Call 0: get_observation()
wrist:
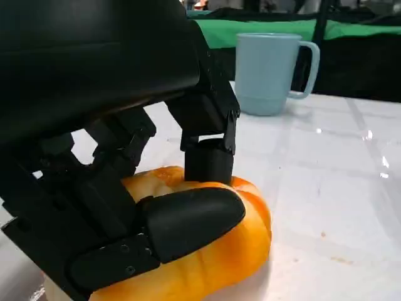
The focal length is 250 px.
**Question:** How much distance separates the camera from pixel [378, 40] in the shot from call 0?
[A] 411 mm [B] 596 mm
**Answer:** [B]

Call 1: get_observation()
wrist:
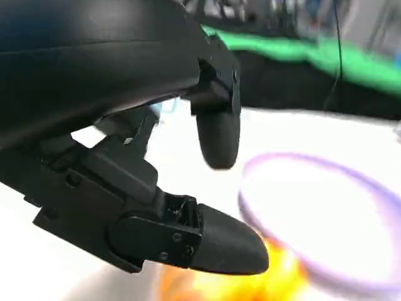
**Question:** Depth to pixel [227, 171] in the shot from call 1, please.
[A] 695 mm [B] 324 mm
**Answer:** [B]

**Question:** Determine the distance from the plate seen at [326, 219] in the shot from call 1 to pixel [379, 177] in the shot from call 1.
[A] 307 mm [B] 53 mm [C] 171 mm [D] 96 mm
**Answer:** [C]

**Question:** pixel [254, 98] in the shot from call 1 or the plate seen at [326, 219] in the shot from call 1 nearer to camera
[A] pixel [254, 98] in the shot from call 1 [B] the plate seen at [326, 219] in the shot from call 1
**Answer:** [B]

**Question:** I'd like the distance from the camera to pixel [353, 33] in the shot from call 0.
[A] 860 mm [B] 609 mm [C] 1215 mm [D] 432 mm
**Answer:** [B]

